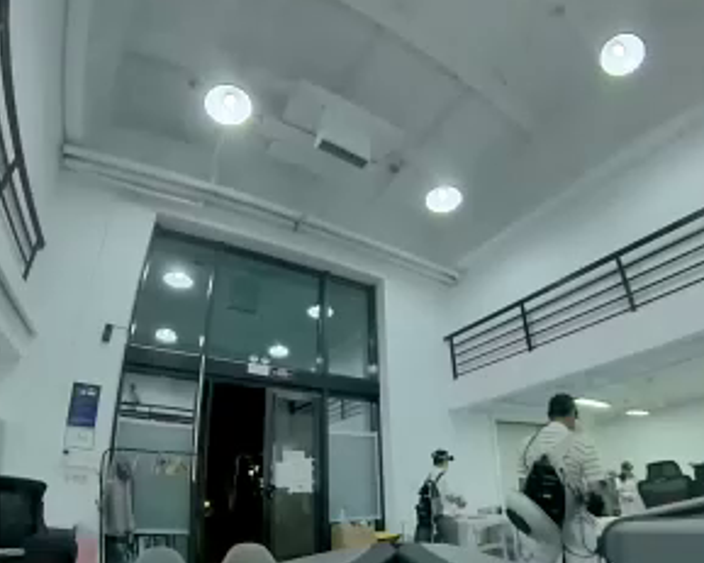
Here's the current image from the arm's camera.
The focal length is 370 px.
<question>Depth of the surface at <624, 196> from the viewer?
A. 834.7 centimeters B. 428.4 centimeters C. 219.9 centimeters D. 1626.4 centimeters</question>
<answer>B</answer>
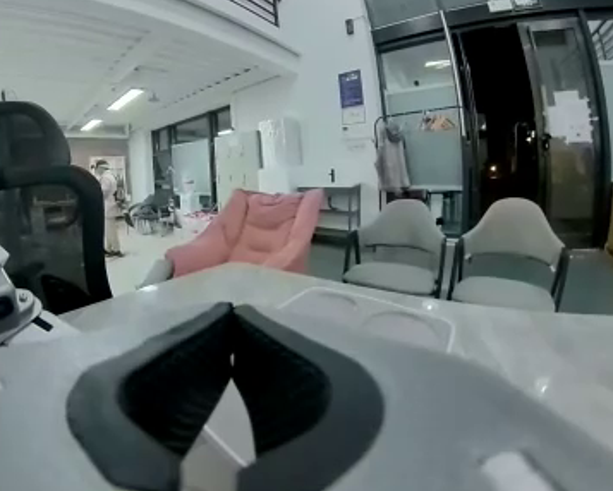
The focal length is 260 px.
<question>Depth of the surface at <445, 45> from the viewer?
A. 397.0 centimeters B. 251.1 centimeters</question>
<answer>B</answer>
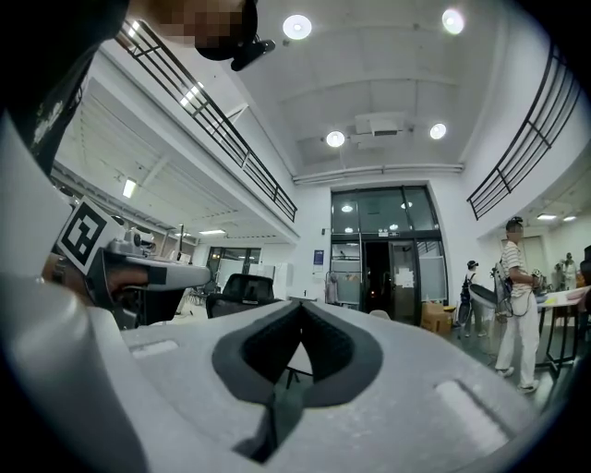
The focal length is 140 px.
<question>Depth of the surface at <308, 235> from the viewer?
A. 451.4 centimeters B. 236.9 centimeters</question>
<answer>A</answer>
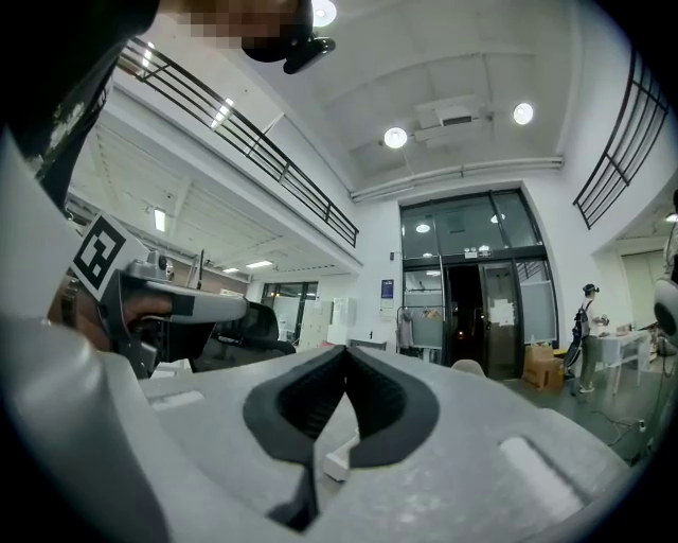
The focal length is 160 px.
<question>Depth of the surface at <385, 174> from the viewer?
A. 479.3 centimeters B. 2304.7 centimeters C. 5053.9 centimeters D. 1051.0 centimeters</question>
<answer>A</answer>
